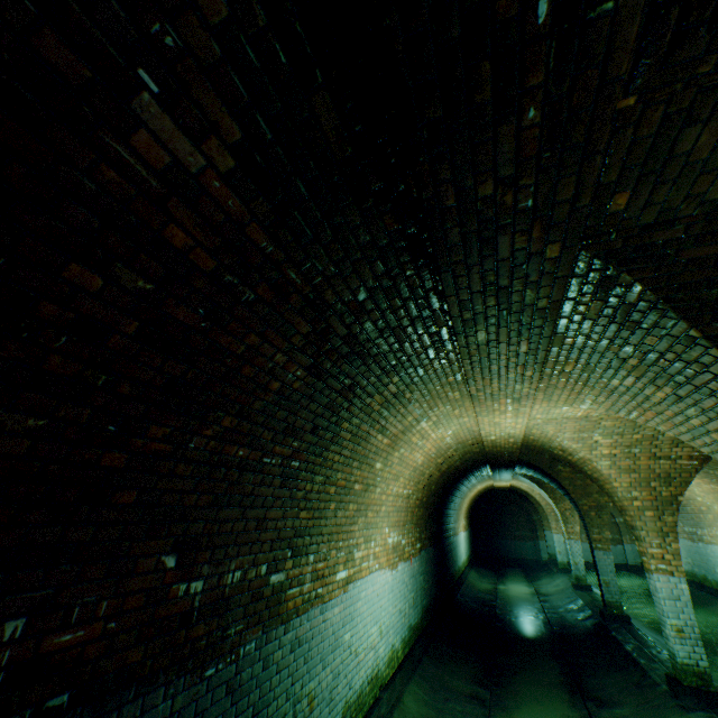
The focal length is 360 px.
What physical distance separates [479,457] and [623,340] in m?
8.19

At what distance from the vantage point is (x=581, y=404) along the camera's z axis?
4.88 meters

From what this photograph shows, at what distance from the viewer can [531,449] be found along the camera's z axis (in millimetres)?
9047

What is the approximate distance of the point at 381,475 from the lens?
225 inches

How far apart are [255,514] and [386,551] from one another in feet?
14.3

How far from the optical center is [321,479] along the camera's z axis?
3.98m

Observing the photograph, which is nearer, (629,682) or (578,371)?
(578,371)

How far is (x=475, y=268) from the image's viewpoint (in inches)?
91.7

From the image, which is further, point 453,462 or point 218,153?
point 453,462

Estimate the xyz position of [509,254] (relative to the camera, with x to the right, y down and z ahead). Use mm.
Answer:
(922, -641, 2193)

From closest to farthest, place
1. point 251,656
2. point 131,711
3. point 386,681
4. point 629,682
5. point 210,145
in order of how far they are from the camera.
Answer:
1. point 210,145
2. point 131,711
3. point 251,656
4. point 386,681
5. point 629,682

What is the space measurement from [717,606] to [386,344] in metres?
18.5

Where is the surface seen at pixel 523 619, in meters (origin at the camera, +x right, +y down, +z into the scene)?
(5.52, 8.76, 12.06)

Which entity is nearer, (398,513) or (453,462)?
(398,513)

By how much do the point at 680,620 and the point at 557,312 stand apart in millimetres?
7218

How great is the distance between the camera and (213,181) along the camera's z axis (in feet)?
5.00

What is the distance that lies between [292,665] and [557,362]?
410 centimetres

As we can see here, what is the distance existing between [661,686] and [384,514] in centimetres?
585

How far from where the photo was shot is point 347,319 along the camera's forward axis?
2.69 meters

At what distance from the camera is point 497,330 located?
3.11 meters

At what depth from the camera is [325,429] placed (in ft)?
11.9

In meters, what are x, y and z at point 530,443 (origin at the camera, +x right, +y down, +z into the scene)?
(4.01, 1.99, 8.42)

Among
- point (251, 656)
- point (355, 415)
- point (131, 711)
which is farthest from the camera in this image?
point (355, 415)
